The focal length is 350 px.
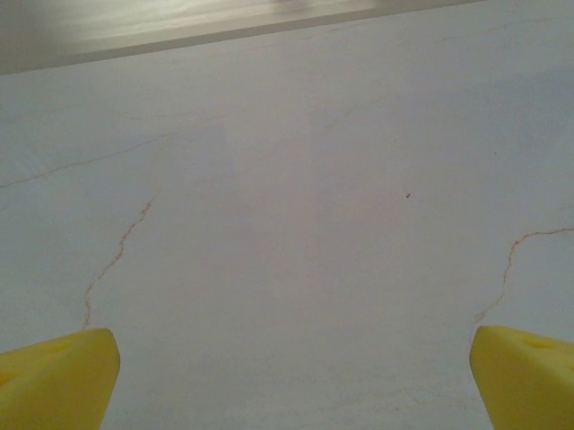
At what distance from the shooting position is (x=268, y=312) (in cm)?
16.9

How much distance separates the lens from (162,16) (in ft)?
1.22

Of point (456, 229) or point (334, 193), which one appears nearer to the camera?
point (456, 229)

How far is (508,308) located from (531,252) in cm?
3.7

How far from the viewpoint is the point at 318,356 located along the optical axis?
15.3 cm

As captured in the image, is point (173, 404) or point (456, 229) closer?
point (173, 404)

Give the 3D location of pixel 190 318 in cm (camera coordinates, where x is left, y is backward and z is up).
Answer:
(4.7, -17.1, -5.1)

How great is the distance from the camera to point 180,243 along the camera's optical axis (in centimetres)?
20.1

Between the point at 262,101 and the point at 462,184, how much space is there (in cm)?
16.4

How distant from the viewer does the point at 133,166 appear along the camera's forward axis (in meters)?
0.25

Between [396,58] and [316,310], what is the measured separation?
245mm

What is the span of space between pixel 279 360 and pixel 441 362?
6.8cm

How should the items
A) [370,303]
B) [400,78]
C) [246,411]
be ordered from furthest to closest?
[400,78] → [370,303] → [246,411]

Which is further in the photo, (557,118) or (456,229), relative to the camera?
(557,118)

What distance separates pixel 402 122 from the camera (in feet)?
0.82

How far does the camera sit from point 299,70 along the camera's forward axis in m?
0.31

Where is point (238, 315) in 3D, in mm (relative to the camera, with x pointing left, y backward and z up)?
(24, -169, -49)

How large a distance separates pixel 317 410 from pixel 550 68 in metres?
0.31

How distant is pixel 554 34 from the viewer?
308 millimetres

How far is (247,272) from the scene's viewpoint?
0.18 metres

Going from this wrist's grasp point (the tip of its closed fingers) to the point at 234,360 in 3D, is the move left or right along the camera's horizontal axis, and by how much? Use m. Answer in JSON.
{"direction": "left", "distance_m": 0.025}

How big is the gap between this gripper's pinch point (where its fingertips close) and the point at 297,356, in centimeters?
6.6

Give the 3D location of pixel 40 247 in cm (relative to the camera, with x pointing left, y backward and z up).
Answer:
(14.8, -20.9, -2.0)

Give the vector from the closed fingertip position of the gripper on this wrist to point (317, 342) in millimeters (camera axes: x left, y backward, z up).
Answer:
(-12, -63, -22)

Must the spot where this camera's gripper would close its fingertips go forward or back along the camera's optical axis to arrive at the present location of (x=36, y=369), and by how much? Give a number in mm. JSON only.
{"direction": "back", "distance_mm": 23}

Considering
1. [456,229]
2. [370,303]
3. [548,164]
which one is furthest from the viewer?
[548,164]

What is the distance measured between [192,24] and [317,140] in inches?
9.39
